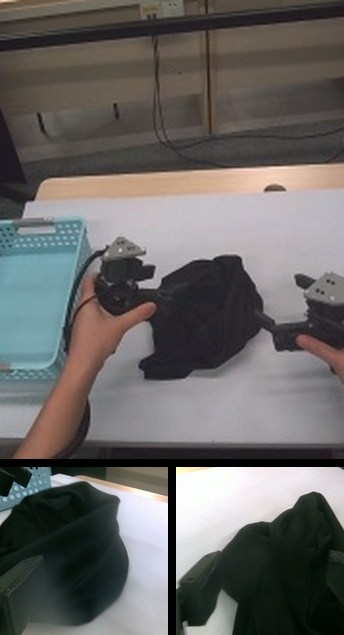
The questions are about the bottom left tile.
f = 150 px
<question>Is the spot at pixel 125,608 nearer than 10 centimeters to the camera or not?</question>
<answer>no</answer>
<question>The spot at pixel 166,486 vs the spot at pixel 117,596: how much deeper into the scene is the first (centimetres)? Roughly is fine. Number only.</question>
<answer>110</answer>
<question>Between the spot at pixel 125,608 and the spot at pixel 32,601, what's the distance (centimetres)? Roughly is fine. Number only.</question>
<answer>11</answer>
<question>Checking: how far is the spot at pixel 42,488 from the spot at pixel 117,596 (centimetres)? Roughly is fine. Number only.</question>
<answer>33</answer>
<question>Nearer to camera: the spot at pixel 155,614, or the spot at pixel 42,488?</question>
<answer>spot at pixel 155,614</answer>
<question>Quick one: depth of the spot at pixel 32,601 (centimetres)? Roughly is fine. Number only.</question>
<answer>8</answer>
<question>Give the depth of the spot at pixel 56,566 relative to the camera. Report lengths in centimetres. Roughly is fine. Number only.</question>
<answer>18</answer>
